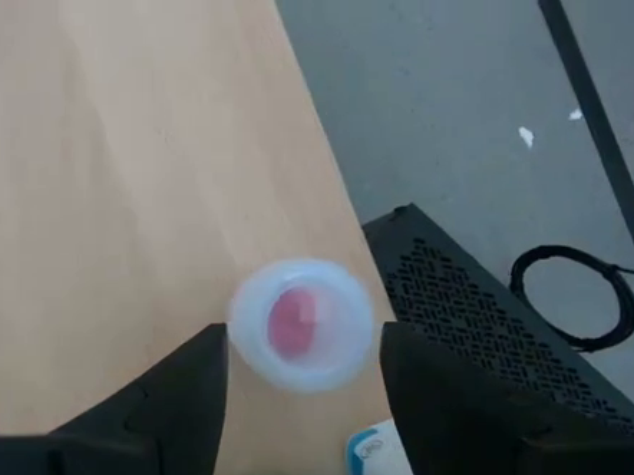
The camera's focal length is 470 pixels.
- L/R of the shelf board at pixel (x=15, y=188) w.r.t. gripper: left
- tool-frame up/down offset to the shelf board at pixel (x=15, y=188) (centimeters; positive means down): -2
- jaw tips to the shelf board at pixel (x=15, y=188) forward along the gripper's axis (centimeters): 6
